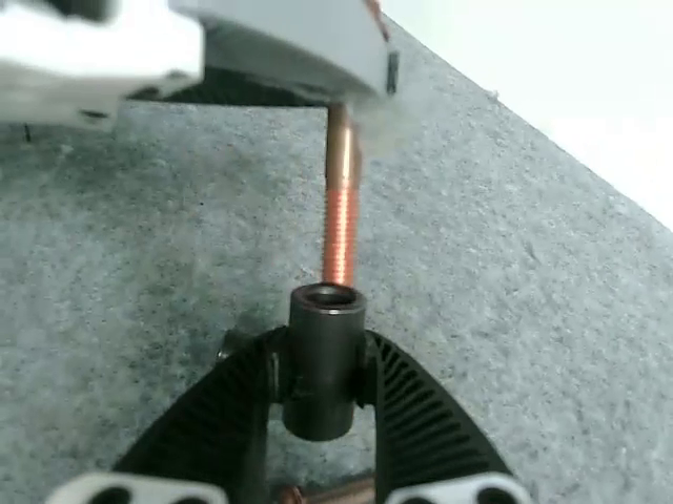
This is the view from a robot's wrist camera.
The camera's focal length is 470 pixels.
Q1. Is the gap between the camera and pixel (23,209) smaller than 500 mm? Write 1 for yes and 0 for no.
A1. 1

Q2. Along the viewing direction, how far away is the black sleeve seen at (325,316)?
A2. Approx. 116 mm.

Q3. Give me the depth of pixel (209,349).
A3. Approx. 198 mm.

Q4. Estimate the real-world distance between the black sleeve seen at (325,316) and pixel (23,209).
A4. Approx. 172 mm.

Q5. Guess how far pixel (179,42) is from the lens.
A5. Approx. 67 mm.

